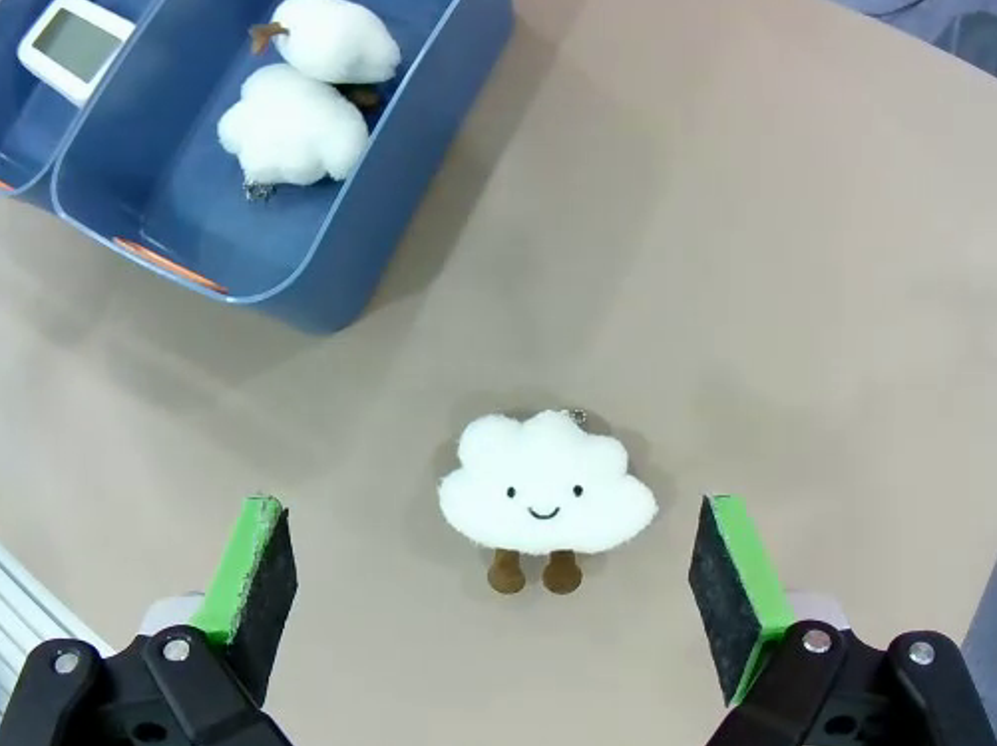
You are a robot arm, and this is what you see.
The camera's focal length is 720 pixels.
Q: open gripper how much for the cloud plush at [542, 486]?
A: About 0.07 meters across.
Q: What's the end-to-end length of the cloud plush at [542, 486]?
A: 0.10 meters end to end.
